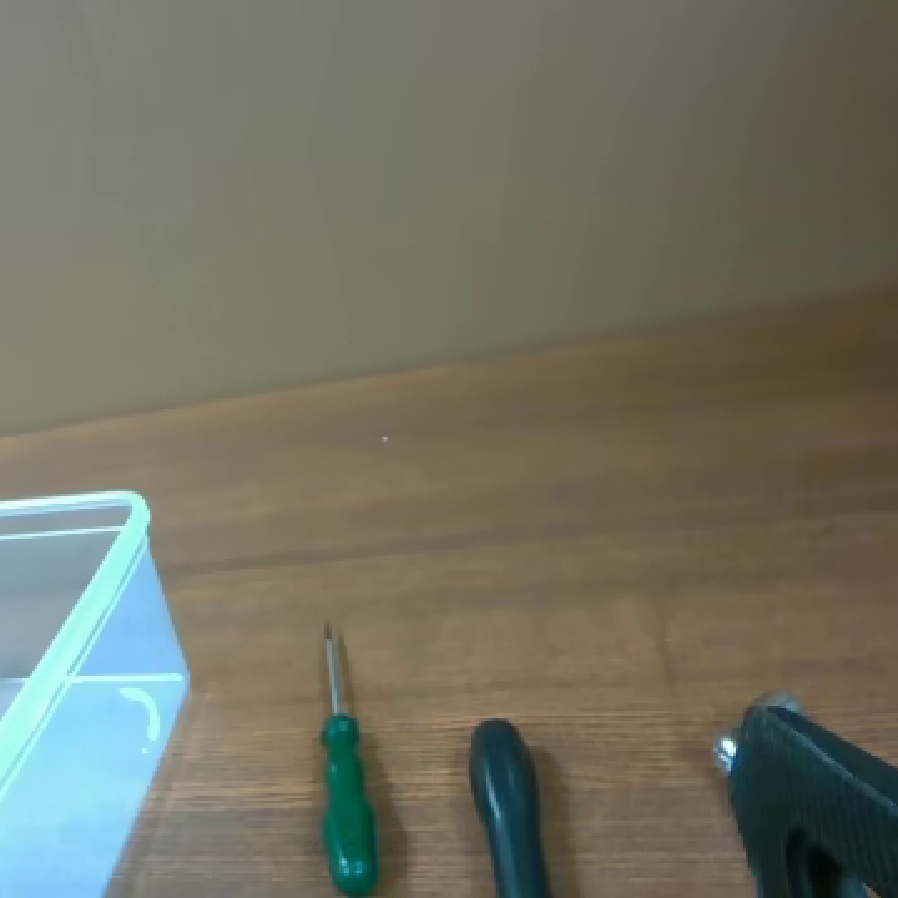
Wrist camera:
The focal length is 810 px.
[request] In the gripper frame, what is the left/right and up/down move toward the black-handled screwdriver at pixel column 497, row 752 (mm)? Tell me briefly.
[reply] Translate 54 millimetres to the right and 149 millimetres down.
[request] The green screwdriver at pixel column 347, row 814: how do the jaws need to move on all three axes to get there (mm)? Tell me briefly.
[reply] 0 millimetres to the right, 163 millimetres down and 131 millimetres forward.
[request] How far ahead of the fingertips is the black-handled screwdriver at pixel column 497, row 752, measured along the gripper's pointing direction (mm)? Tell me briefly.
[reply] Looks like 146 millimetres.
